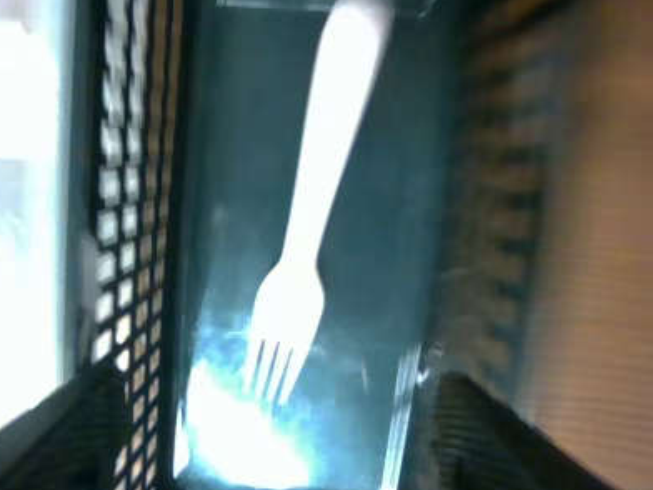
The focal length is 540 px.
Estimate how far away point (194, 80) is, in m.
0.214
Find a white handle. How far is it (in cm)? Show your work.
Location: (353, 39)
Opposite edges: (307, 117), (355, 132)
Span in the image = sqrt((355 - 307)**2 + (132 - 117)**2) = 50 px
Real span ~ 2.0 cm
Distance = focal length * real span / span in the image = 540 * 2.0 / 50 = 21.6 cm
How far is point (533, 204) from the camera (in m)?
0.216
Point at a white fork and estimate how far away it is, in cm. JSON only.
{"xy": [290, 299], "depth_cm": 22.5}
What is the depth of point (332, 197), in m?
0.217
